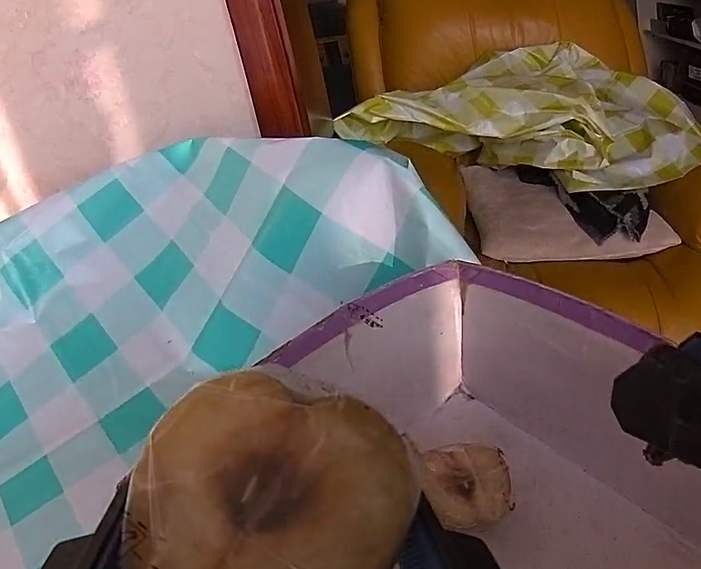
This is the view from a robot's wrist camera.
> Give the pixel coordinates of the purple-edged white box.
(547, 312)
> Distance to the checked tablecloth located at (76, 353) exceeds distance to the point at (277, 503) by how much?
Approximately 35.1 cm.
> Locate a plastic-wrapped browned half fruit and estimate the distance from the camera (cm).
(274, 510), 9.0 cm
